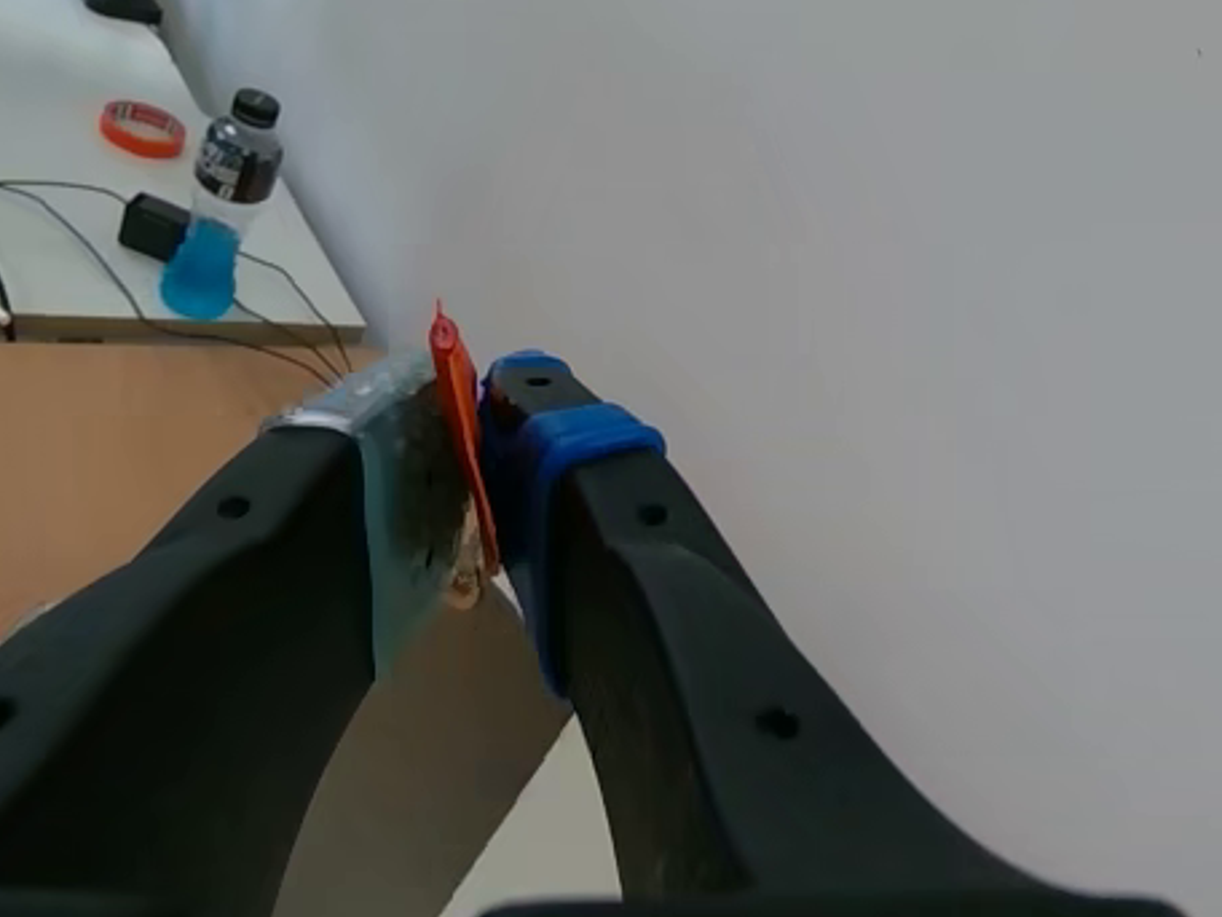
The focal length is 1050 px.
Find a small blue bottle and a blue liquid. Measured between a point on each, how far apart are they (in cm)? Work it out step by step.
Small blue bottle: at (242, 156), depth ≈ 90.3 cm
Blue liquid: at (199, 272), depth ≈ 98.7 cm
Difference across the image ≈ 11.4 cm
Depth difference = 98.7 - 90.3 = 8.4 cm
Distance = sqrt(difference across the image^2 + depth difference^2) = sqrt(11.4^2 + 8.4^2) = 14.2 cm
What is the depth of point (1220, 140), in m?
0.519
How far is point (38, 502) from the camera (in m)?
0.769
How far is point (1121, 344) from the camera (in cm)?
55.4
